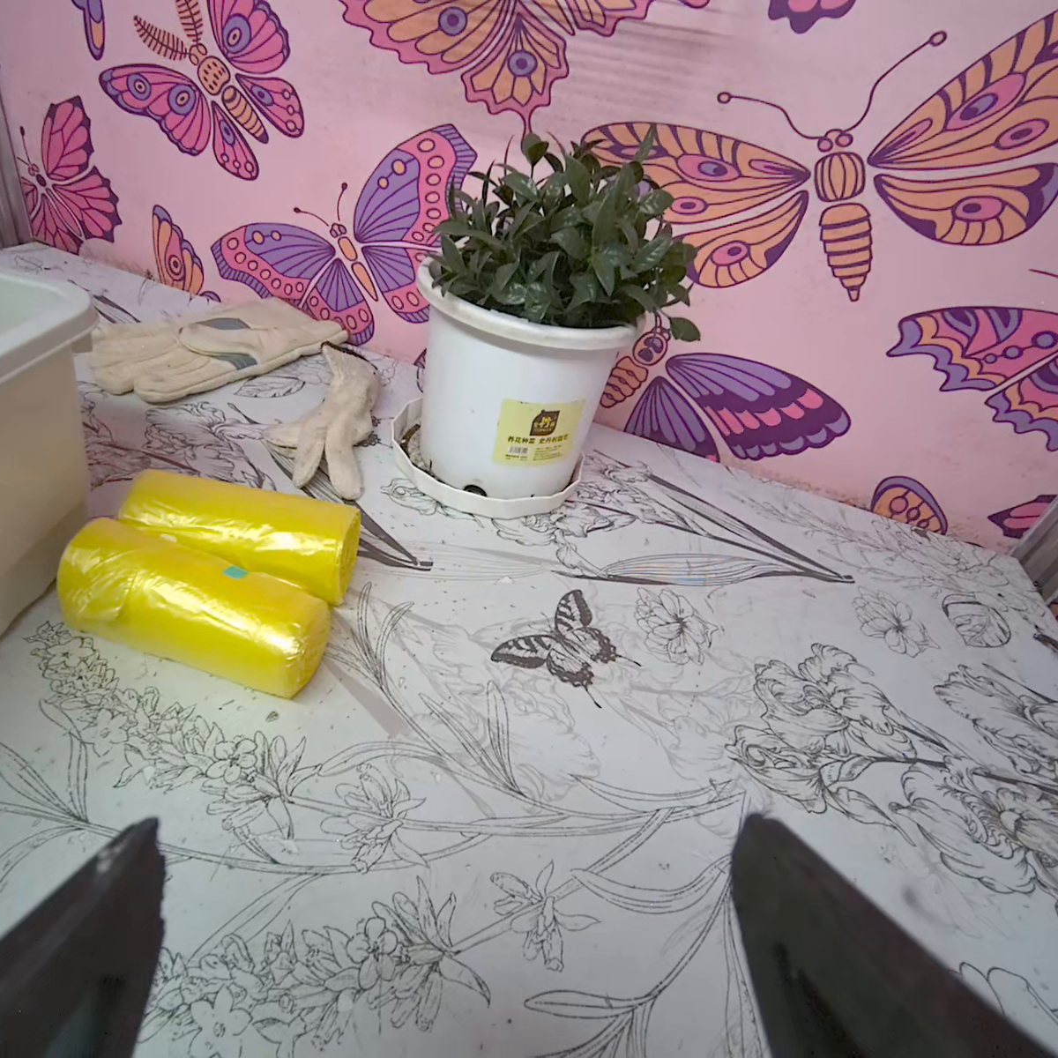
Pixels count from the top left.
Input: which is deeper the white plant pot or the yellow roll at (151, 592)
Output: white plant pot
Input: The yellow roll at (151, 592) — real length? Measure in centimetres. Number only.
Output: 13.6
